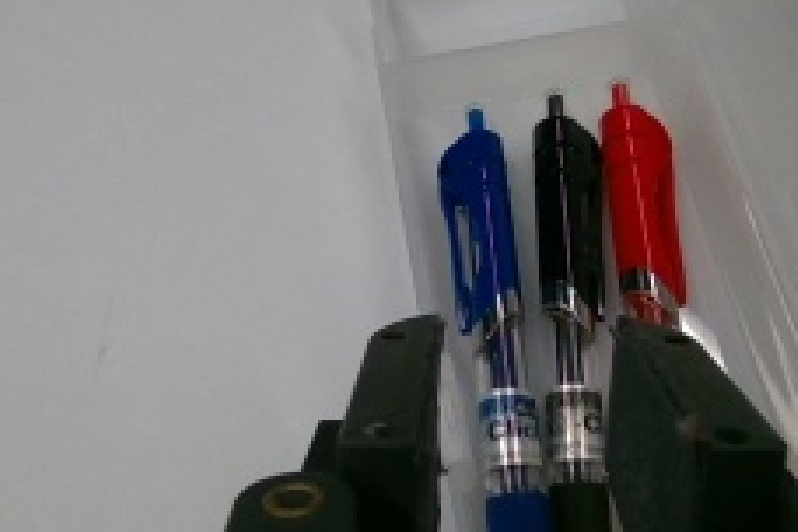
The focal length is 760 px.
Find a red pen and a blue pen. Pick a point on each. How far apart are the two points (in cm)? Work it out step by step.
Red pen: at (635, 134), depth ≈ 17.8 cm
Blue pen: at (474, 169), depth ≈ 17.6 cm
Gap in the image plane ≈ 3.9 cm
Depth gap = 17.8 - 17.6 = 0.2 cm
Straight-line distance = √(gap in the image plane² + depth gap²) = √(3.9² + 0.2²) = 3.9 cm
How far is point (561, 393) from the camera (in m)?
0.16
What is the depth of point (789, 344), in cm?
16.5
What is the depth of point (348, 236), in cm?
18.3
